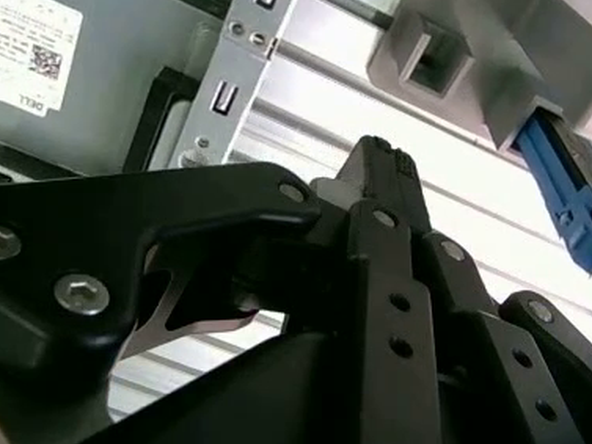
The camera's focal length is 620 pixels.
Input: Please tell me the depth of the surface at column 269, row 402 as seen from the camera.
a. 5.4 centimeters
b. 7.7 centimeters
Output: b.
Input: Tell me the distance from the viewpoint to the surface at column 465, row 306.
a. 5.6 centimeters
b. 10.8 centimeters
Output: b.
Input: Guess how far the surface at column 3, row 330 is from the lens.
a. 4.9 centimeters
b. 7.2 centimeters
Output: b.
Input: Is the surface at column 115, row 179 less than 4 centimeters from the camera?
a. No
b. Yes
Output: a.
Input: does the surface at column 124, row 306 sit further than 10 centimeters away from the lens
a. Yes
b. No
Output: b.
